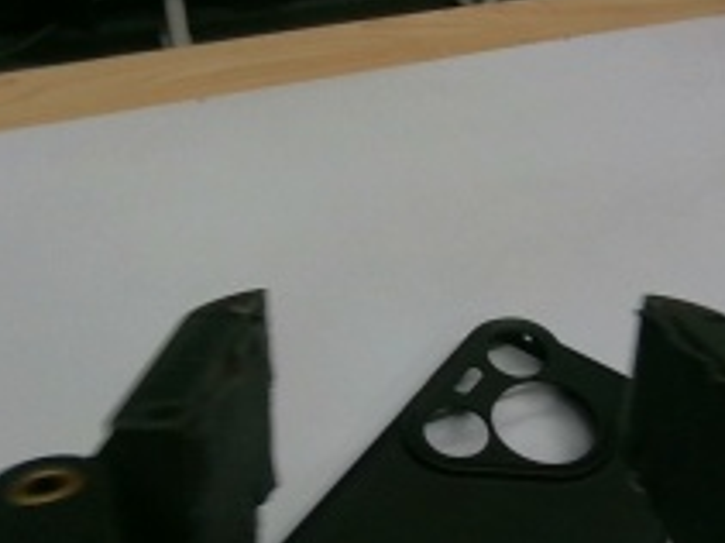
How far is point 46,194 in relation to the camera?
0.975 feet

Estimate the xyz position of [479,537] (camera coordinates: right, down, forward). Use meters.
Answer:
(0.029, 0.065, 0.178)

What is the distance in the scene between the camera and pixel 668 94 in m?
0.370

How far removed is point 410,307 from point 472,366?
0.135ft

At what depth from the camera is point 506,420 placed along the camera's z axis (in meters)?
0.208

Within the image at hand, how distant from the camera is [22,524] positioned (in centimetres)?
6.6

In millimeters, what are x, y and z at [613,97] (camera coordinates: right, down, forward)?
(122, -84, 366)

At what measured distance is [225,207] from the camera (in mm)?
293

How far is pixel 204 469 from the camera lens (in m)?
0.076

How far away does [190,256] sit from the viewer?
27.1 centimetres

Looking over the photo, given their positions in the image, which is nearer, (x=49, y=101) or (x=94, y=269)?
(x=94, y=269)

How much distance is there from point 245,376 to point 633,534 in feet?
0.431

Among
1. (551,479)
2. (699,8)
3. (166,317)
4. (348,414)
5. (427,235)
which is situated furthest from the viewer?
(699,8)

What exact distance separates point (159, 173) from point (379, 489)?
176mm

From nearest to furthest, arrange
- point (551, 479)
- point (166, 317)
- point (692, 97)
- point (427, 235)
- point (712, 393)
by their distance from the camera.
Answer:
point (712, 393)
point (551, 479)
point (166, 317)
point (427, 235)
point (692, 97)

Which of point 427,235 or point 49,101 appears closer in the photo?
point 427,235

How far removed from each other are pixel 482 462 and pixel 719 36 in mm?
339

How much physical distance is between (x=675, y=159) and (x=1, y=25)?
71.58 inches

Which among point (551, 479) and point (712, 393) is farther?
point (551, 479)

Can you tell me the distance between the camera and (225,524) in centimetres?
8.2

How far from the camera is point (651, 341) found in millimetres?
96

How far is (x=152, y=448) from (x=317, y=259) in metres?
0.199

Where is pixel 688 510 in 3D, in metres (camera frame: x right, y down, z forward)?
(0.039, 0.028, 0.085)
